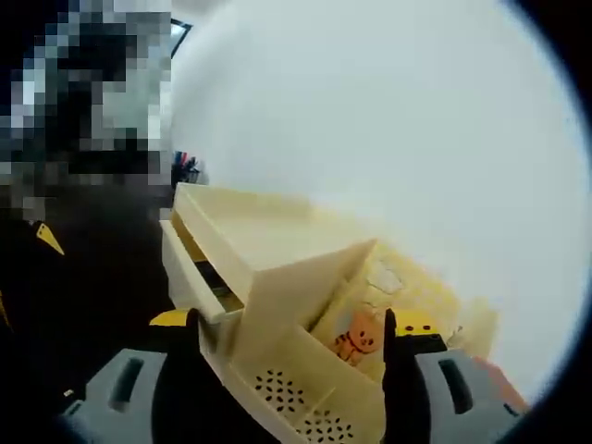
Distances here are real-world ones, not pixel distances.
The distance separating the spot at pixel <314, 156> and the spot at pixel <298, 249> is roughly 223 mm.
The range from the camera to the spot at pixel <230, 323> is 94 mm.
Of the spot at pixel <220, 124> and the spot at pixel <298, 249>, the one in front from the camera's view is the spot at pixel <298, 249>.
